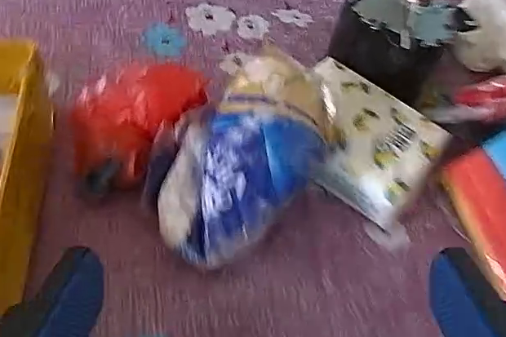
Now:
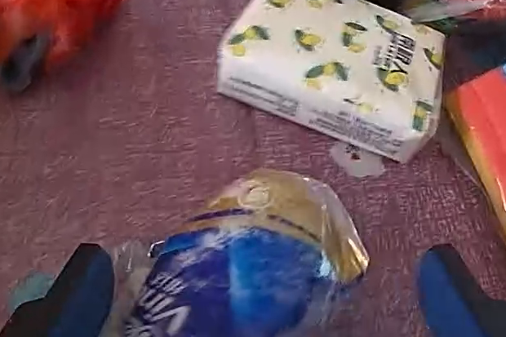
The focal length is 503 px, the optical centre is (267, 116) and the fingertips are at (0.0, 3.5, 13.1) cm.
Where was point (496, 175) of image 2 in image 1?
[484, 241]
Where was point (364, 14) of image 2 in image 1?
[384, 105]
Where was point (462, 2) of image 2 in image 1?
[467, 109]
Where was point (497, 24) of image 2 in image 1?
[493, 121]
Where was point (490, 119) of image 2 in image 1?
[479, 194]
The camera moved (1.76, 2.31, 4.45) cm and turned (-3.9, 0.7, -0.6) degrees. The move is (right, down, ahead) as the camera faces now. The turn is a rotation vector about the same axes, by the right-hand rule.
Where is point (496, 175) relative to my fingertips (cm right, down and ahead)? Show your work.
In image 1: (484, 241)
Lens distortion: too large to triangulate
Estimated depth: about 15.3 cm
Right of the camera: about 7.6 cm
Down from the camera: about 1.9 cm
Offset = (right, down, depth) - fingertips = (7.6, 1.9, 15.3) - (0.0, 3.5, 13.1) = (7.6, -1.6, 2.2) cm
Would closing now pinch that exact spot? no
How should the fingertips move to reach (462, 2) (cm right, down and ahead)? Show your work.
In image 1: (467, 109)
Lens distortion: too large to triangulate
Estimated depth: about 17.2 cm
Right of the camera: about 7.2 cm
Down from the camera: about -4.2 cm
Offset = (right, down, depth) - fingertips = (7.2, -4.2, 17.2) - (0.0, 3.5, 13.1) = (7.2, -7.7, 4.1) cm
Would closing now pinch that exact spot? no
